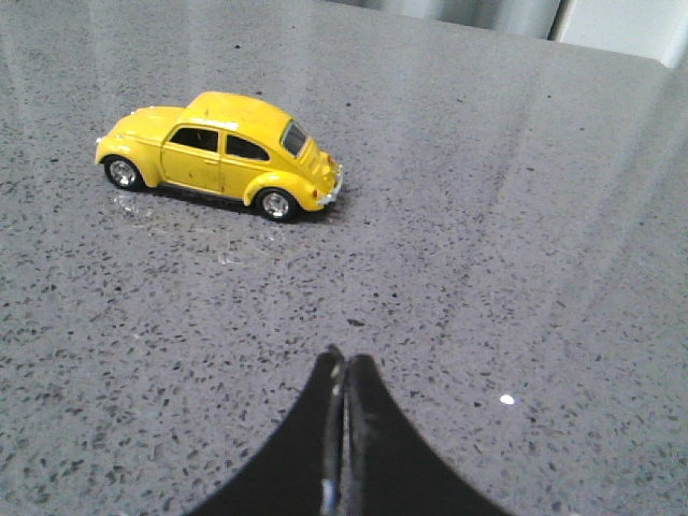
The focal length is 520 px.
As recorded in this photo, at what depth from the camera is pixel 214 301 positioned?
191mm

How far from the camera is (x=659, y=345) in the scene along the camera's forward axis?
0.205 metres

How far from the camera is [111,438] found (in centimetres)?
14.4

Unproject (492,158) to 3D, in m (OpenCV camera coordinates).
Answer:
(0.088, -0.054, 0.321)

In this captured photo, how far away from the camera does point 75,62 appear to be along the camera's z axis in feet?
1.141

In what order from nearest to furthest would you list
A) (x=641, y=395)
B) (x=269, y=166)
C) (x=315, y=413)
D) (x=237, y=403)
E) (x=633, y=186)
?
(x=315, y=413) → (x=237, y=403) → (x=641, y=395) → (x=269, y=166) → (x=633, y=186)

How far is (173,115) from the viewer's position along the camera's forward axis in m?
0.236

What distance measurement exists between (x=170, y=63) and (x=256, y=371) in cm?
27.9

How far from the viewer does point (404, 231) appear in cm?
24.4

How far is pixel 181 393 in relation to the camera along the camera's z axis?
15.8cm

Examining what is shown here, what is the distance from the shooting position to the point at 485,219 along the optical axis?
0.262 metres

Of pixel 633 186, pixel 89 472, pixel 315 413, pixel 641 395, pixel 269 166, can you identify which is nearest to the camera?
pixel 315 413

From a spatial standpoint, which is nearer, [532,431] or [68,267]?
[532,431]

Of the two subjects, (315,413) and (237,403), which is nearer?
(315,413)

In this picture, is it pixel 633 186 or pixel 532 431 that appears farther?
pixel 633 186

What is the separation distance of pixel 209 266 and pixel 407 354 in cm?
8.4

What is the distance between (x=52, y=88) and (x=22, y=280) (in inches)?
6.84

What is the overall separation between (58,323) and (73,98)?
18.4 cm

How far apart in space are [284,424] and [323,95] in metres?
0.313

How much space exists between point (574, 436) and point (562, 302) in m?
0.066

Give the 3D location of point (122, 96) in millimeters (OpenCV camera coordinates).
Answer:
(-135, -90, 317)

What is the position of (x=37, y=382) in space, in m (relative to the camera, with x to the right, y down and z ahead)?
(-0.091, 0.040, 0.155)

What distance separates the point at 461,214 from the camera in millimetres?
264
